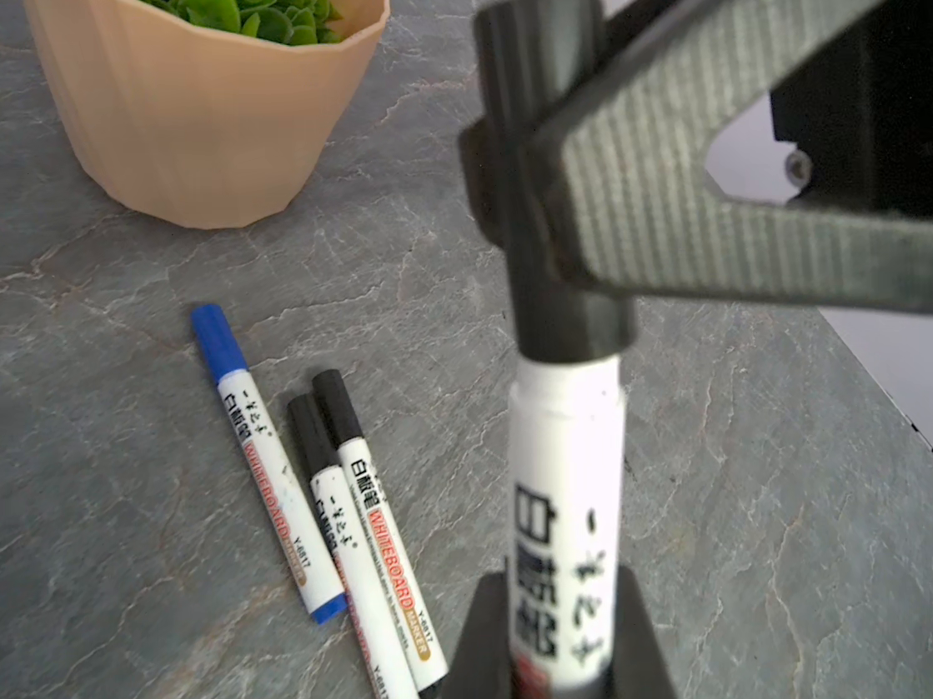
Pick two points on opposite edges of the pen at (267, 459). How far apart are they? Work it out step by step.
Physical span: about 13.7 cm
Endpoints: (205, 305), (332, 617)
Span in pixels = sqrt((332 - 205)^2 + (617 - 305)^2) = 337 px
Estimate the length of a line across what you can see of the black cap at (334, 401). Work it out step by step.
Physical span: about 3.3 cm
Endpoints: (323, 371), (349, 440)
Span in pixels = sqrt((349 - 323)^2 + (440 - 371)^2) = 74 px
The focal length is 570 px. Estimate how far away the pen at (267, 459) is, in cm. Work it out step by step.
Distance = focal length * physical span / span in pixels = 570 * 13.7 / 337 = 23.2 cm
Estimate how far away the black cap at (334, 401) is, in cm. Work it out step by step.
Distance = focal length * physical span / span in pixels = 570 * 3.3 / 74 = 25.4 cm
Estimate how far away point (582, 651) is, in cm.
6.5
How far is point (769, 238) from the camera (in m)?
0.055
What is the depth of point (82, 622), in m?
0.189
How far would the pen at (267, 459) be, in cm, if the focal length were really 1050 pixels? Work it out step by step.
Distance = focal length * physical span / span in pixels = 1050 * 13.7 / 337 = 42.7 cm
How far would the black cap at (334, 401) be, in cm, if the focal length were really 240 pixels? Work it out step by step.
Distance = focal length * physical span / span in pixels = 240 * 3.3 / 74 = 10.7 cm
